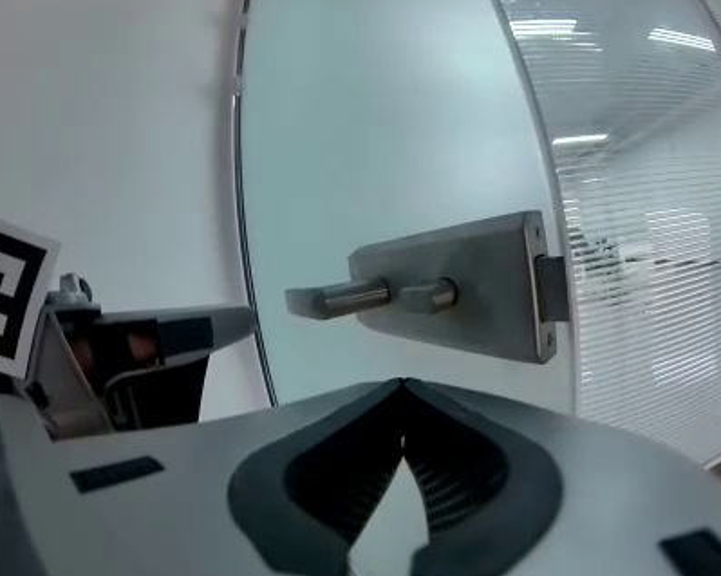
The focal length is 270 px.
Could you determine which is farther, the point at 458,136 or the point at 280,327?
the point at 280,327

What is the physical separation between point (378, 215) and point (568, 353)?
654mm

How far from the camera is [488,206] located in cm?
64.8

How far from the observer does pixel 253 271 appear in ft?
2.91

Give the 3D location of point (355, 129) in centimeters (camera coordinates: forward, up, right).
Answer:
(72.6, 46.6, -2.8)

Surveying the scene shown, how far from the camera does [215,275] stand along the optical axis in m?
0.83

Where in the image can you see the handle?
(365, 298)

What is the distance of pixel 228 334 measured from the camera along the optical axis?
0.17 m

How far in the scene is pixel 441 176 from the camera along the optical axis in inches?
26.50

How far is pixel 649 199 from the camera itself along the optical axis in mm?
487

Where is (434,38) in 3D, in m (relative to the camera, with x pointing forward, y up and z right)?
(0.608, 0.762, 0.203)

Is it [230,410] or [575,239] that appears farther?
[230,410]

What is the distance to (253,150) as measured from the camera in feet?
2.76

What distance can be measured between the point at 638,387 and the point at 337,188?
110.8cm

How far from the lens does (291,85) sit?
77.2 cm

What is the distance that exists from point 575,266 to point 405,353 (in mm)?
527

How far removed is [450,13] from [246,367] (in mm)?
1340

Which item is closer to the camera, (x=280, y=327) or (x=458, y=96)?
(x=458, y=96)
